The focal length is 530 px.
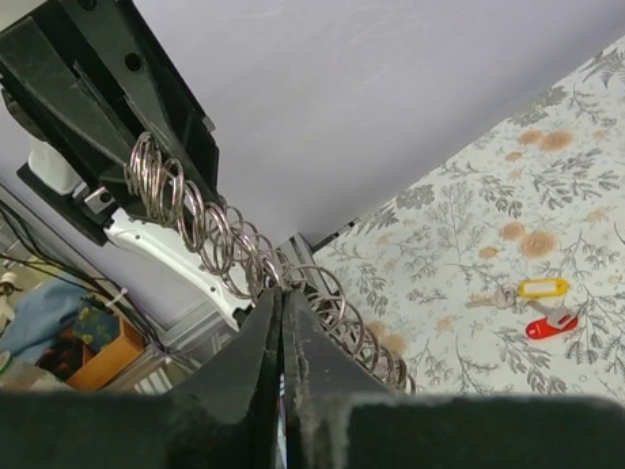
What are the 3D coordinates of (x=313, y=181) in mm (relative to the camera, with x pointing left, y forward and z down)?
(0, 850, -84)

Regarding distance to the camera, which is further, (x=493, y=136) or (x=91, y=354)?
(x=91, y=354)

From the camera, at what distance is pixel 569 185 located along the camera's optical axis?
0.640m

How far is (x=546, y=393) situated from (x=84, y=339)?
75.1cm

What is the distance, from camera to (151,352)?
0.873m

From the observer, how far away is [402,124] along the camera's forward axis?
84.4 centimetres

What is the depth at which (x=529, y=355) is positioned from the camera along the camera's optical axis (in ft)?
1.689

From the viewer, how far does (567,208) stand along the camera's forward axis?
0.618m

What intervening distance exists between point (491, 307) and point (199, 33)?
50.6cm

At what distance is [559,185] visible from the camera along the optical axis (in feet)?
2.132

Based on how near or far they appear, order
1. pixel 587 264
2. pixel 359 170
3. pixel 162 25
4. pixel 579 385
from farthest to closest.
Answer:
pixel 359 170, pixel 162 25, pixel 587 264, pixel 579 385

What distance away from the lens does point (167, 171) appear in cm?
21.0

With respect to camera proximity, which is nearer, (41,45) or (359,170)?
(41,45)

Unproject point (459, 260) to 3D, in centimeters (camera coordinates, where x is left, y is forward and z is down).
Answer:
(-17.7, 65.1, 3.1)

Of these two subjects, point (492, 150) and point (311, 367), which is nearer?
point (311, 367)

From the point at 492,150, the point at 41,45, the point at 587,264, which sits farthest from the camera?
the point at 492,150

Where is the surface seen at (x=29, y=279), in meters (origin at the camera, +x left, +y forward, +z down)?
(0.704, 1.283, 0.112)

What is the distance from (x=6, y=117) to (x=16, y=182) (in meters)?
0.093

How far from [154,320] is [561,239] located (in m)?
0.633

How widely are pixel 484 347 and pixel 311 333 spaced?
1.581 feet

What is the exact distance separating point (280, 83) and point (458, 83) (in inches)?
11.12

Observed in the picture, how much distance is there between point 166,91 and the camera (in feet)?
0.826

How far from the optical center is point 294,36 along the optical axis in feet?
2.426
